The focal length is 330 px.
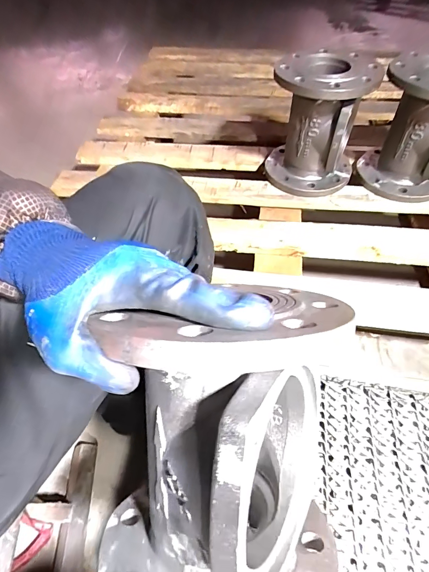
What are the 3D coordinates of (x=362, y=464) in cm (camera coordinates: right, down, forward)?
(17.5, 21.1, 39.2)

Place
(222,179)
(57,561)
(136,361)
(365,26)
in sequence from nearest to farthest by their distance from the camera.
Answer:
(136,361) < (57,561) < (222,179) < (365,26)

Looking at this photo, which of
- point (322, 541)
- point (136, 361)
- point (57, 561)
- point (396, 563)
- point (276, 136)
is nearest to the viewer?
point (136, 361)

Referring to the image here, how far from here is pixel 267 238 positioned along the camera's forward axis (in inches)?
26.18

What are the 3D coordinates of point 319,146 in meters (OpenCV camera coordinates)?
(0.214, -0.282, 0.674)

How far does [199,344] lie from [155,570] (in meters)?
0.214

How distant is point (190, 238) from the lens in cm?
33.7

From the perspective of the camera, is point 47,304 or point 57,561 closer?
point 47,304

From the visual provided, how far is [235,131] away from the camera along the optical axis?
0.912 metres

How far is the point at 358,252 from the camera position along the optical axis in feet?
2.053

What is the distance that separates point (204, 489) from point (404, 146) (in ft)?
2.427

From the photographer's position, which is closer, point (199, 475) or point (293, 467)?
point (199, 475)

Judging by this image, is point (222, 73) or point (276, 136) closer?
point (276, 136)

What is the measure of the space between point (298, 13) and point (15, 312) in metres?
1.895

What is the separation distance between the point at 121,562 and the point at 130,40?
7.182 ft

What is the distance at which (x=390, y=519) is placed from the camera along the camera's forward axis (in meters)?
0.360

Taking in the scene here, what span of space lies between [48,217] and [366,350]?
2.036ft

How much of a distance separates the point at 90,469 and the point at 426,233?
2.400 ft

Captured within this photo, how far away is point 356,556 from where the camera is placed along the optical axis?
13.40 inches

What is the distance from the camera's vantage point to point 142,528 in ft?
0.958

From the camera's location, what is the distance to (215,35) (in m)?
2.270

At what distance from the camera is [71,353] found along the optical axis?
0.184 m

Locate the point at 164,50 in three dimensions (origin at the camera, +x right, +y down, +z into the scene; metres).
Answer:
(-0.177, -0.833, 1.176)
